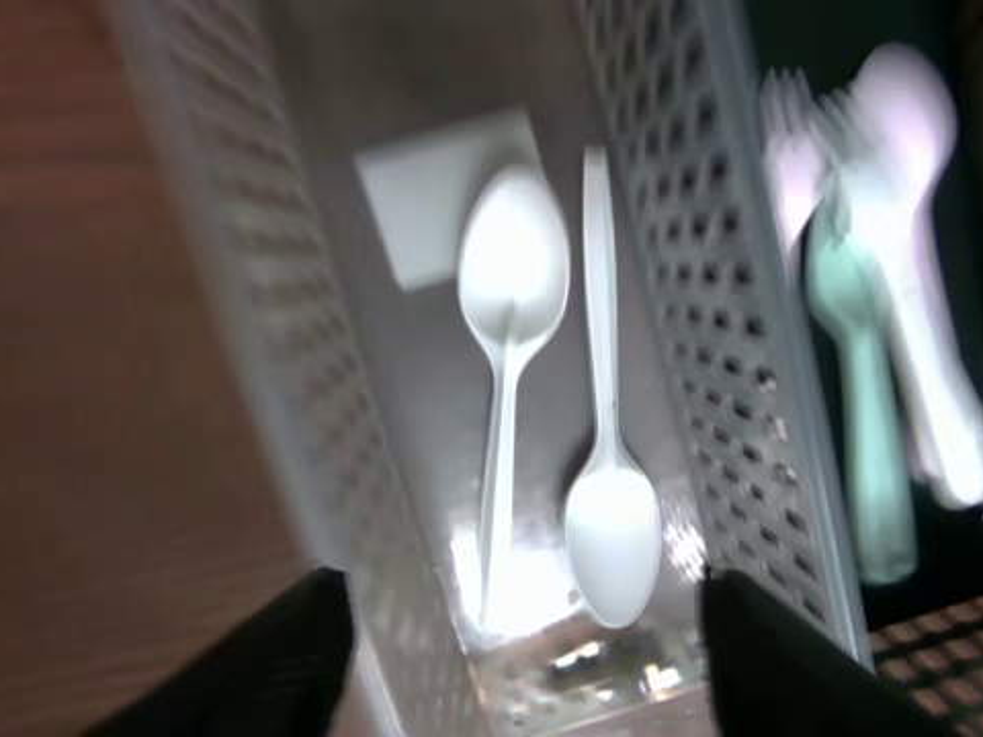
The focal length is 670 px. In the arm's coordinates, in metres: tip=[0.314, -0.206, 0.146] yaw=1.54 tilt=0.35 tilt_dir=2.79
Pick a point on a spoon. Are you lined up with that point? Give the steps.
Spoon: at (611, 508)
Where the gripper would land: (468, 411)
Error right in the picture ≈ 0.055 m
Error up in the picture ≈ -0.038 m
Picture right, in the arm's axes = (cos(yaw), sin(yaw)) = (cos(1.54), sin(1.54)) = (0.031, 1.000)
Picture up, in the arm's axes = (-sin(yaw), cos(yaw)) = (-1.000, 0.031)
Move = error right × picture right + error up × picture up = 0.055 × (0.031, 1.000) + (-0.038) × (-1.000, 0.031) = (0.040, 0.054) m
New position = tip + move = (0.314, -0.206) + (0.040, 0.054) = (0.354, -0.152) m
Distance to move = √(0.040² + 0.054²) = 0.067 m
Lined up (within 0.02 m)? 0.067 ≥ 0.02, so no
